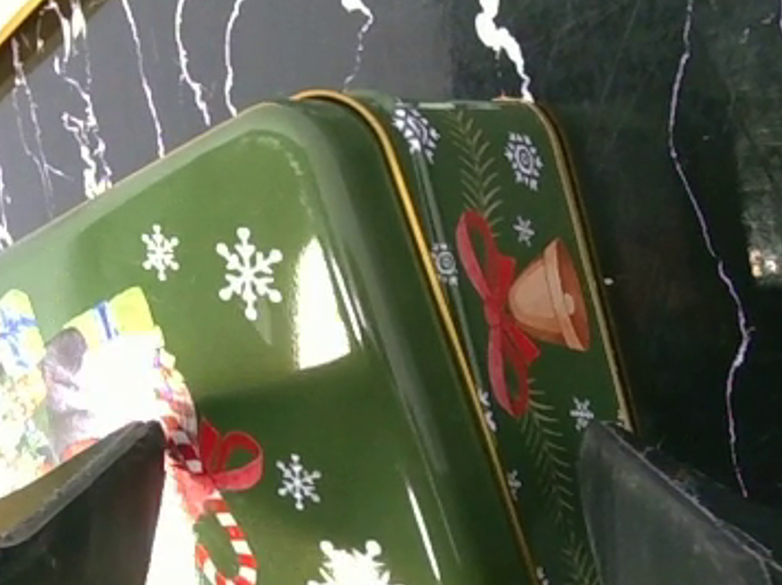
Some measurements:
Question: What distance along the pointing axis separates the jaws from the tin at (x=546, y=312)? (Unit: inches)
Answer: Approx. 0.7 in.

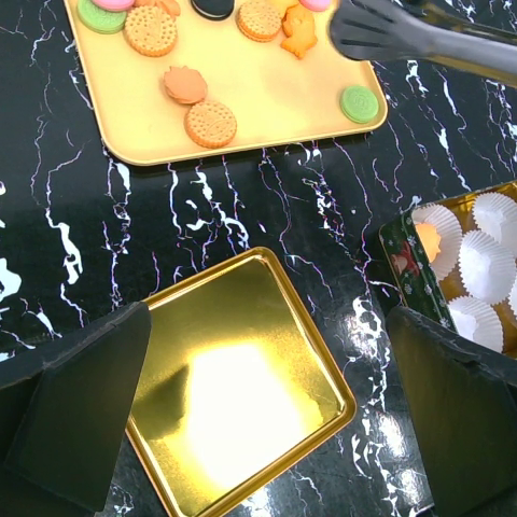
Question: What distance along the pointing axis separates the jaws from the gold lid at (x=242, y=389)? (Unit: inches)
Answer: Approx. 2.6 in.

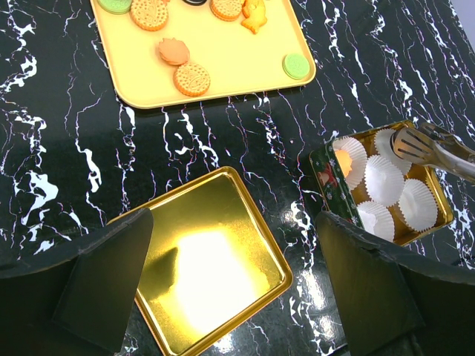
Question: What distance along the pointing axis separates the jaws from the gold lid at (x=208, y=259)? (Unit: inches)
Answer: Approx. 2.8 in.

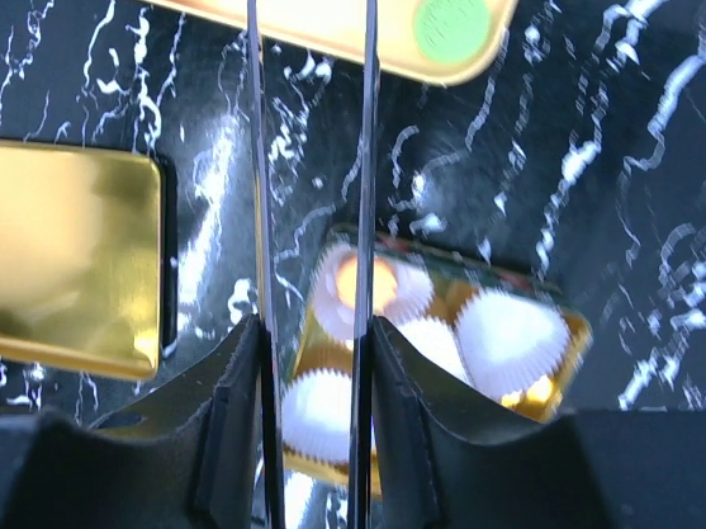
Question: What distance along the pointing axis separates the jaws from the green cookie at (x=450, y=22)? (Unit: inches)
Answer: Approx. 8.7 in.

